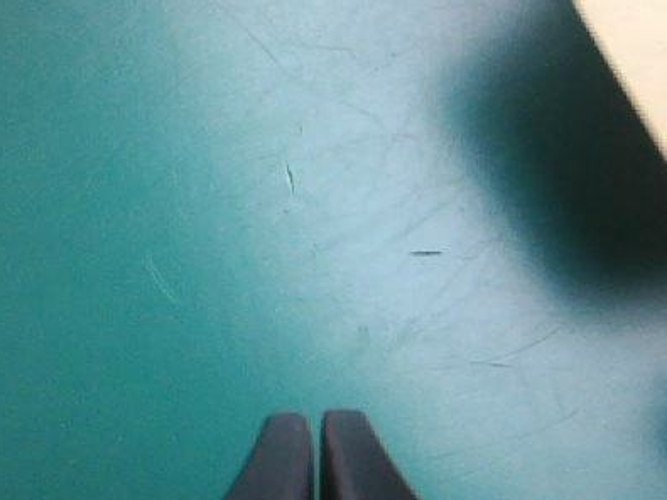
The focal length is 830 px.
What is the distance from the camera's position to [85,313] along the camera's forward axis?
0.26 meters

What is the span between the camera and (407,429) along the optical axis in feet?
0.81

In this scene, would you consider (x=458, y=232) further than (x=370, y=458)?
Yes

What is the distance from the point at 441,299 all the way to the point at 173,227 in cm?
8.6

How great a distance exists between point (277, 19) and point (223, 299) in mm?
93

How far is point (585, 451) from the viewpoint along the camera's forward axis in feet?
0.80

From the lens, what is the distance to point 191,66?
270mm

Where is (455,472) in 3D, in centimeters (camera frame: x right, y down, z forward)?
(3.5, 6.5, 24.5)

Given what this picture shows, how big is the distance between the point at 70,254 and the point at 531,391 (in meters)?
0.15

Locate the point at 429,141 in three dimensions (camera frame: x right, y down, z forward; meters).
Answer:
(0.030, -0.034, 0.262)

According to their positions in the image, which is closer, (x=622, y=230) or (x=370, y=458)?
(x=370, y=458)

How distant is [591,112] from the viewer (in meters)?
0.26

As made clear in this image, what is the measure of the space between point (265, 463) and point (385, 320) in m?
0.16

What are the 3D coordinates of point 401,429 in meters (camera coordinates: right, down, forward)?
(0.020, 0.053, 0.247)

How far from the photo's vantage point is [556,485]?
24.3 cm

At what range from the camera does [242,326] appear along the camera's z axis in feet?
0.83

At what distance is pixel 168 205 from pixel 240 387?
6.2 centimetres

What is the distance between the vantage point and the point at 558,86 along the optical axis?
0.865 feet

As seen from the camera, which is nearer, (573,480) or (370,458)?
(370,458)

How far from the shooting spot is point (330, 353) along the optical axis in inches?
9.92

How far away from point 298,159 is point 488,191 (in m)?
0.06
